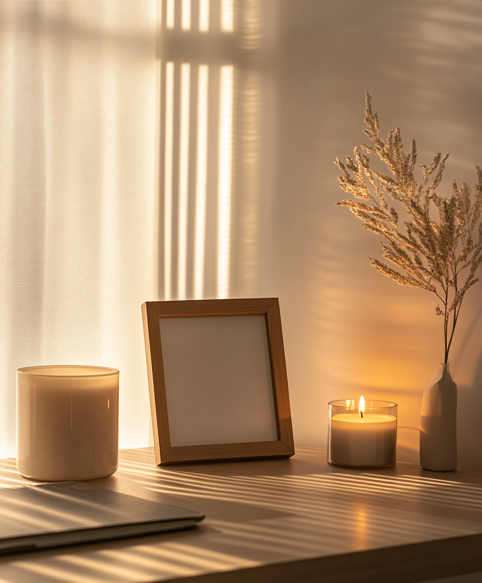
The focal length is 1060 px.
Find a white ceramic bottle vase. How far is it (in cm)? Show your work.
Location: (438, 422)
Edge pixels: (438, 471), (441, 365)
Span in pixels = sqrt((441 - 438)^2 + (471 - 365)^2) = 106 px
Real span: about 11.8 cm
Distance = focal length * real span / span in pixels = 1060 * 11.8 / 106 = 118.0 cm
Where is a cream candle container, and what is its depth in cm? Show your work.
Location: (67, 422)
Edge pixels: (62, 480), (72, 365)
Span in pixels = sqrt((72 - 62)^2 + (480 - 365)^2) = 115 px
Real span: about 12.1 cm
Distance = focal length * real span / span in pixels = 1060 * 12.1 / 115 = 111.5 cm
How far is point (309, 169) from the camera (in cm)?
136.3
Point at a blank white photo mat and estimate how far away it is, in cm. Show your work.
Location: (217, 379)
Edge pixels: (203, 316), (232, 442)
Span in pixels = sqrt((232 - 203)^2 + (442 - 316)^2) = 129 px
Real span: about 15.2 cm
Distance = focal length * real span / span in pixels = 1060 * 15.2 / 129 = 124.9 cm
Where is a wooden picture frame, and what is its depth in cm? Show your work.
Location: (160, 383)
Edge pixels: (193, 300), (238, 458)
Span in pixels = sqrt((238 - 193)^2 + (458 - 300)^2) = 164 px
Real span: about 19.3 cm
Distance = focal length * real span / span in pixels = 1060 * 19.3 / 164 = 124.7 cm
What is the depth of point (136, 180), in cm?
133.5
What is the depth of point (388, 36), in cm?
129.2
